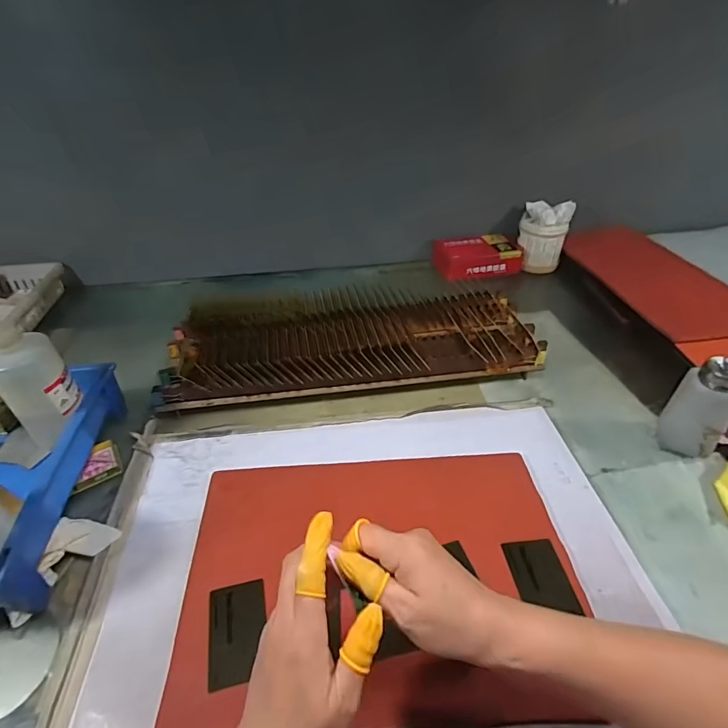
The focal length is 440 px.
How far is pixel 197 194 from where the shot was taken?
117.5cm

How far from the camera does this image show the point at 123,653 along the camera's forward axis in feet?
1.338

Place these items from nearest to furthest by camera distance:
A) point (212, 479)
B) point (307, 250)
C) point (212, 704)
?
point (212, 704) < point (212, 479) < point (307, 250)

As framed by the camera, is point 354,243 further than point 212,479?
Yes

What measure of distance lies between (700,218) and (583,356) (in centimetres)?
78.6

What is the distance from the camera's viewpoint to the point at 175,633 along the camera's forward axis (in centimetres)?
41.9

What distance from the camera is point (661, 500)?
0.528 meters

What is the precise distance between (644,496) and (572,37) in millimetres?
1169

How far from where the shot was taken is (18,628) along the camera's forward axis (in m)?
0.437

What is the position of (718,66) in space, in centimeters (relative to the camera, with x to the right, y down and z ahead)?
(78.3, -66.2, 98.3)

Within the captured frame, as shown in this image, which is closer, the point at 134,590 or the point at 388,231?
the point at 134,590

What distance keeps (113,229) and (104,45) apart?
16.75 inches

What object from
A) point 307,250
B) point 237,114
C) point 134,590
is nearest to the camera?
point 134,590

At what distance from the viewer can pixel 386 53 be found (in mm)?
1262

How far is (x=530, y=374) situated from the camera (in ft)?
2.264

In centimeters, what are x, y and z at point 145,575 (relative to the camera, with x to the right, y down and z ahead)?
(-22.7, 21.9, 45.8)

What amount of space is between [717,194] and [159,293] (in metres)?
1.411

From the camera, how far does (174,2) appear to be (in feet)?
3.460

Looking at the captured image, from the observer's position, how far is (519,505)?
0.513m

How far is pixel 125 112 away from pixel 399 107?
78.1cm

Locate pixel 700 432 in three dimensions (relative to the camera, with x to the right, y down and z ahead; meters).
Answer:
(0.403, 0.081, 0.551)

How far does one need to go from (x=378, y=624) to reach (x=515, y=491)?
304 millimetres

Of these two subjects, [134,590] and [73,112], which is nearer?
[134,590]
